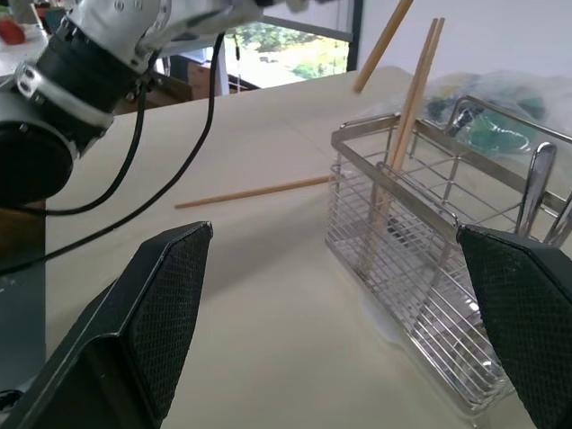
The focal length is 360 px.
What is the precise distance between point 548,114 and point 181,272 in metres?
0.66

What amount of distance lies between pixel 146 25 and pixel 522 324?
254 millimetres

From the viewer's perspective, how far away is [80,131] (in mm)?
249

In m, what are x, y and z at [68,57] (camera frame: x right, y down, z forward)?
(-0.143, -0.104, 0.228)

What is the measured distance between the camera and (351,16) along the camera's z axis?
1.06 metres

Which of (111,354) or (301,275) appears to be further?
(301,275)

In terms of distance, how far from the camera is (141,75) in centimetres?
25.6

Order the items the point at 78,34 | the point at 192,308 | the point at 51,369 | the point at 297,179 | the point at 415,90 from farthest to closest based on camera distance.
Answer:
the point at 297,179
the point at 415,90
the point at 78,34
the point at 192,308
the point at 51,369

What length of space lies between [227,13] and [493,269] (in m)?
0.23

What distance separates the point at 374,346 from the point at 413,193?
5.59 inches

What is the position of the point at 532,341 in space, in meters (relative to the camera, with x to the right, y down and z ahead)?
(0.049, 0.025, 0.070)

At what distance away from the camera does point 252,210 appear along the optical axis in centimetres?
44.0

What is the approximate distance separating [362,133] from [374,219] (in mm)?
77

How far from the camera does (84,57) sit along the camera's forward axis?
229 millimetres

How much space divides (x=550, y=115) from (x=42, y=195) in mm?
673

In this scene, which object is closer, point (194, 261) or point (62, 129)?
point (194, 261)

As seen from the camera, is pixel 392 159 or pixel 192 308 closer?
pixel 192 308

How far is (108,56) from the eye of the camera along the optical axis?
0.764 ft

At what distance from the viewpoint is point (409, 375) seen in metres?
0.28

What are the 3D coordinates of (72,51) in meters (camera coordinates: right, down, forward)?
(-0.140, -0.107, 0.227)

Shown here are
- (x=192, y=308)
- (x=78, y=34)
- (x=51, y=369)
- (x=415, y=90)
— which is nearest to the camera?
(x=51, y=369)

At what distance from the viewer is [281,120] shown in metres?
0.64

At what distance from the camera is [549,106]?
0.56 m
